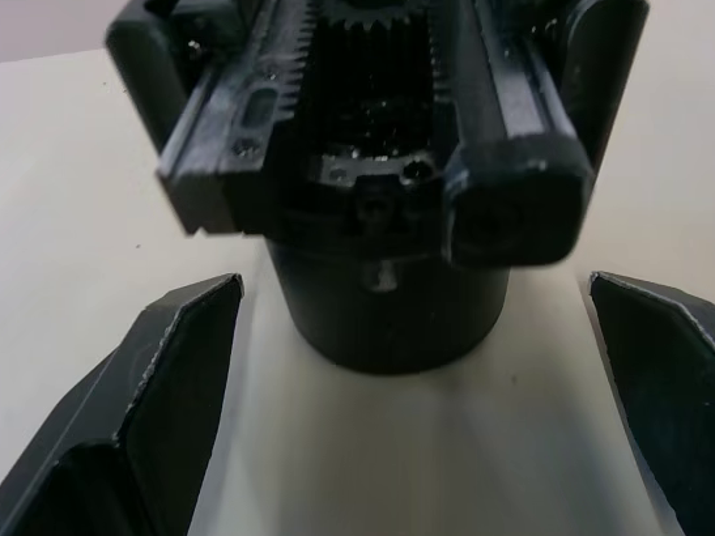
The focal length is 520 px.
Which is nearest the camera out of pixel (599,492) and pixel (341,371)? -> Pixel (599,492)
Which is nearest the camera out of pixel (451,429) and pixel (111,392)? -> Pixel (111,392)
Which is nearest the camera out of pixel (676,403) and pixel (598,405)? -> Pixel (676,403)
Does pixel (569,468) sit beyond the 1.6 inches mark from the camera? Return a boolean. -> True
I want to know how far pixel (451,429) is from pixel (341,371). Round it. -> 1 inch
